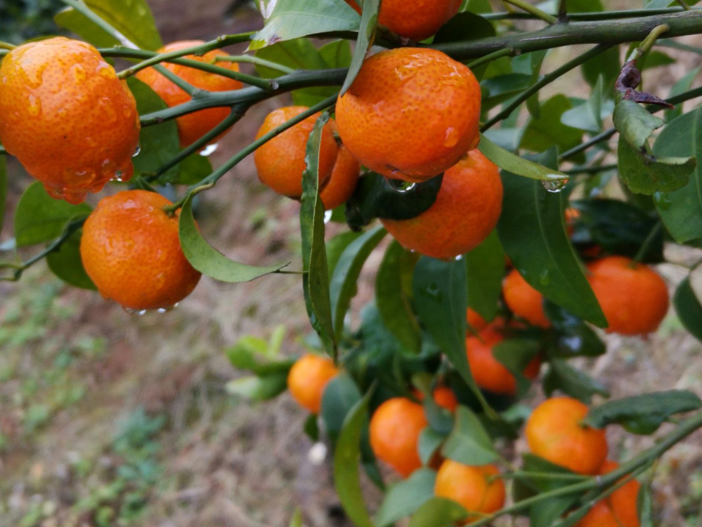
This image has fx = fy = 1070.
The ripe orange citrus fruit located at [65, 116] is at a depth of 24 cm.
The real-world distance between the fruit stem located at [508, 0] and the ripe orange citrus fruit located at [65, 116] is approximately 11 cm.
Edge to edge, the ripe orange citrus fruit located at [65, 116] spans 4 cm.
